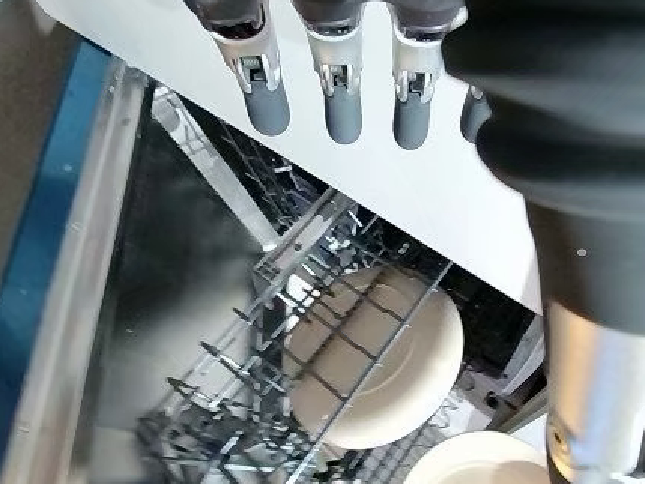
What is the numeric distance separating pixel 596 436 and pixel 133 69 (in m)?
0.507

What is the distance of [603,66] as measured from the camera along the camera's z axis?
0.045 meters

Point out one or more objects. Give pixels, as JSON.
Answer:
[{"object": "standing plate", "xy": [381, 367]}]

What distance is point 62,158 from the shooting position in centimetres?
42.3

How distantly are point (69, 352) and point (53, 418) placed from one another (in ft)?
0.145

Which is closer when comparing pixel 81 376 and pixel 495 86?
pixel 495 86

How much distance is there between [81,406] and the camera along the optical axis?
345 mm

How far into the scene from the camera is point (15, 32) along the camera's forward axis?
0.583 meters

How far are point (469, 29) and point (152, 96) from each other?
0.486 meters

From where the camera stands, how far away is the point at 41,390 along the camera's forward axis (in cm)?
34.2

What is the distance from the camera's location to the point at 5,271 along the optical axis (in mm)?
379

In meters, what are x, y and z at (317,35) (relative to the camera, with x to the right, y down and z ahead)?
(-0.001, -0.060, 0.136)

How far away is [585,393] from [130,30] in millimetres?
457

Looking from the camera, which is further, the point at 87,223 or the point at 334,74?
the point at 87,223

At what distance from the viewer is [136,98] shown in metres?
0.466

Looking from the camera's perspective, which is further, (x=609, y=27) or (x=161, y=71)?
(x=161, y=71)

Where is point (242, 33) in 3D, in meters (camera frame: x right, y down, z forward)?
(-0.021, -0.055, 0.126)

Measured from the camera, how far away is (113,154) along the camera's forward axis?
0.433 metres
